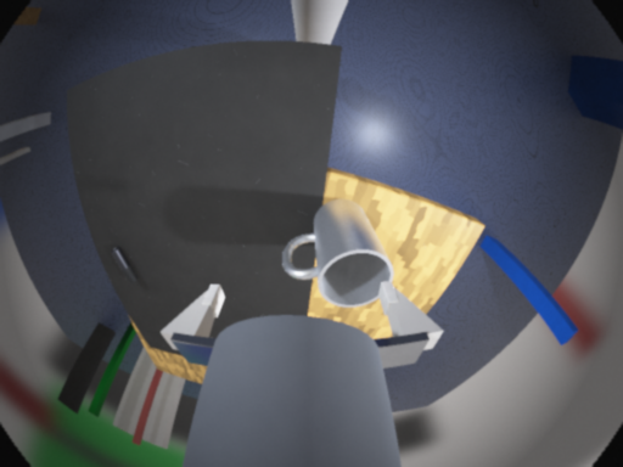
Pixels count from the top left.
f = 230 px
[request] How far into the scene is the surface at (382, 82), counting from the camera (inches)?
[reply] 37.5 in
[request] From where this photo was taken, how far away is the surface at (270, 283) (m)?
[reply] 0.343 m
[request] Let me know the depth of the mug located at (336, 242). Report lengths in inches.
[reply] 7.8 in
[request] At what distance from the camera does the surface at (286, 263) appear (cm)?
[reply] 22.7 cm
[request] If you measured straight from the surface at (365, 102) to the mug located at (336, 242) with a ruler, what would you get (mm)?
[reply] 1094 mm
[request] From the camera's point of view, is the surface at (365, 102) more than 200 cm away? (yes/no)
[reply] no
